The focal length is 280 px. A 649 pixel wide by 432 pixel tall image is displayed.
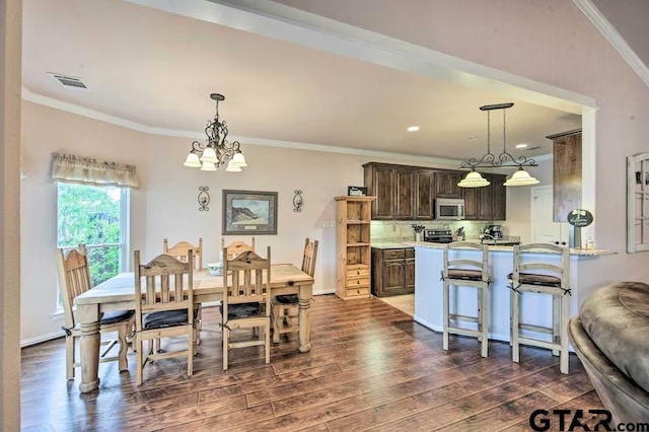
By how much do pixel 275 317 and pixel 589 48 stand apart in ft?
14.2

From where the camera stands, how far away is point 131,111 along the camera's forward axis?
11.9 feet

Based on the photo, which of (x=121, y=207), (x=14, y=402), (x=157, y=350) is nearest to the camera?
(x=14, y=402)

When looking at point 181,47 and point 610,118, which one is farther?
point 610,118

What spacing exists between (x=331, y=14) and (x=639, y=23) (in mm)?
3874

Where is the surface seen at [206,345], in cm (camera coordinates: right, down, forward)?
(-131, 144, 315)

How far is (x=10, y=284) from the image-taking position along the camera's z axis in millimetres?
930

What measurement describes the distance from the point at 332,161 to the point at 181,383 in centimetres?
412

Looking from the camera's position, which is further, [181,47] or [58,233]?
[58,233]

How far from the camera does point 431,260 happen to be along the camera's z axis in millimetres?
3699

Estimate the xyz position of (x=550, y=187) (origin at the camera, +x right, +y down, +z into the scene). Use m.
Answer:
(4.83, -0.62, 6.07)

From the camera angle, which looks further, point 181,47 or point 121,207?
point 121,207

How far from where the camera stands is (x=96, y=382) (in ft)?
7.66

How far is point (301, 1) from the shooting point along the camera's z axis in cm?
163

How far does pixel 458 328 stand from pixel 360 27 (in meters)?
3.15

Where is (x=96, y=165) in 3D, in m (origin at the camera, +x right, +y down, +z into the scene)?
(-2.93, -0.65, 3.65)

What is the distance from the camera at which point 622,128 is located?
310cm

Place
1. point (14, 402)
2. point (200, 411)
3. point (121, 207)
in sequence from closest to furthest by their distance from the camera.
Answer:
point (14, 402) → point (200, 411) → point (121, 207)

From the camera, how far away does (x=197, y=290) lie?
8.71ft

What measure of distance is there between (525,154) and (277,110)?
5.48 meters

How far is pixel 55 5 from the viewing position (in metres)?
1.81

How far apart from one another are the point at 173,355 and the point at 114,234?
2.39 metres

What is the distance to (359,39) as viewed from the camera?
1799mm
